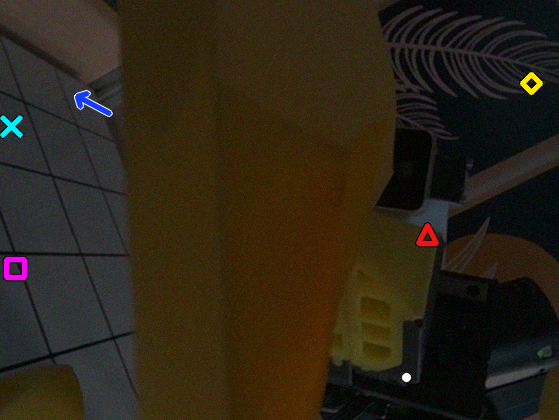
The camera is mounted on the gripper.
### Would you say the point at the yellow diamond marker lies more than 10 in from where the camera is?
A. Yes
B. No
A.

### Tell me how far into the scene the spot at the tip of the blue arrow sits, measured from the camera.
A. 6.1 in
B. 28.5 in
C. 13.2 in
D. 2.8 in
B.

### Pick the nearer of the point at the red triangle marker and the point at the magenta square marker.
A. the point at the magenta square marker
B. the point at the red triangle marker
B.

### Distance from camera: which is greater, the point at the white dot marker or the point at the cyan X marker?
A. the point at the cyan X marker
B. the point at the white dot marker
A.

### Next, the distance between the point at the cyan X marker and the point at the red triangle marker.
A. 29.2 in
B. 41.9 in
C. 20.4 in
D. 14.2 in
C.

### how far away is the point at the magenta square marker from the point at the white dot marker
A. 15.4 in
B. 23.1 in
A.

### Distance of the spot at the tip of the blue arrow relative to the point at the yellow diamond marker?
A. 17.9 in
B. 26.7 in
B.

